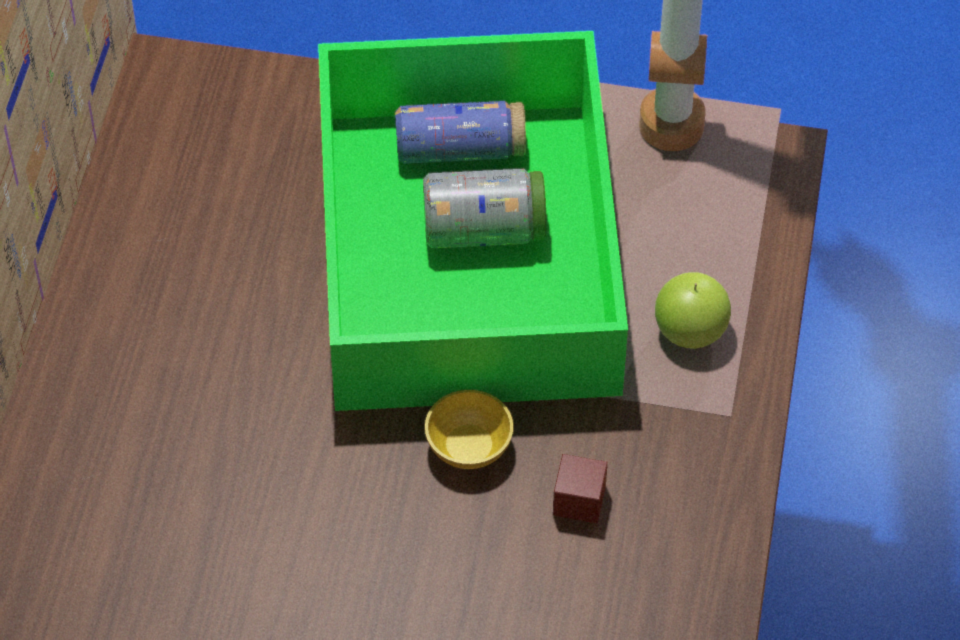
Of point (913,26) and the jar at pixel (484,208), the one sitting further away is point (913,26).
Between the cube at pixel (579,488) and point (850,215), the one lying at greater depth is point (850,215).
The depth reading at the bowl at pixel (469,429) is 2.82 metres.
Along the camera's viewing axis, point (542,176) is 2.92 metres out.
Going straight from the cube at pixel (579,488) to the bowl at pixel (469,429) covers 0.15 metres.
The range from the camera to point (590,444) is 2.82 metres.
